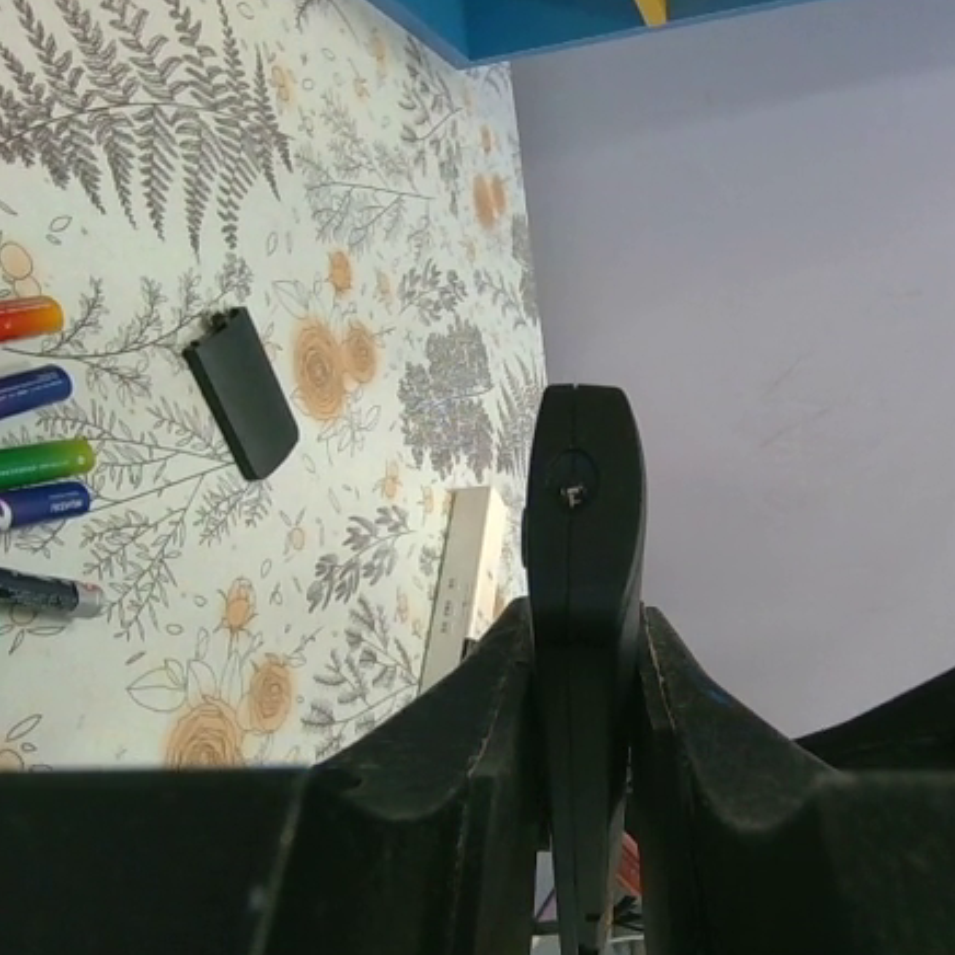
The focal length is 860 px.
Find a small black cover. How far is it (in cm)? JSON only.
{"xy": [235, 377], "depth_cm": 31.1}
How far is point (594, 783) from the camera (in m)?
0.106
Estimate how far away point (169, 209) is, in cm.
29.0
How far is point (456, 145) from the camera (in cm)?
56.4
